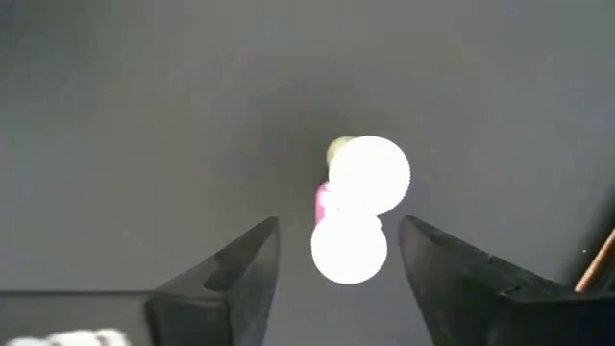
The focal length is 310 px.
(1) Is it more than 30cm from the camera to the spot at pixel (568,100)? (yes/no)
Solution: no
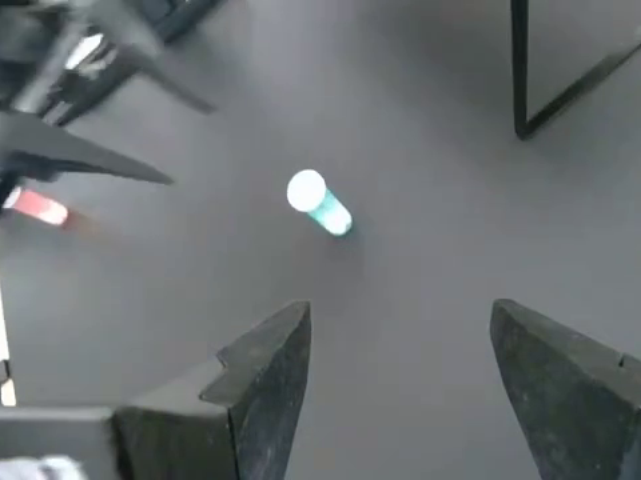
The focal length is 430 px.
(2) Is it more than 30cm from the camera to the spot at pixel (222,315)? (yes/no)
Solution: yes
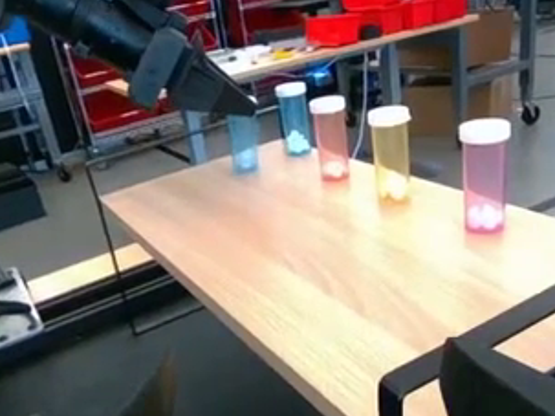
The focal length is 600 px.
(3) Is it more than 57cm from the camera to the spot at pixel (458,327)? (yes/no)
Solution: no
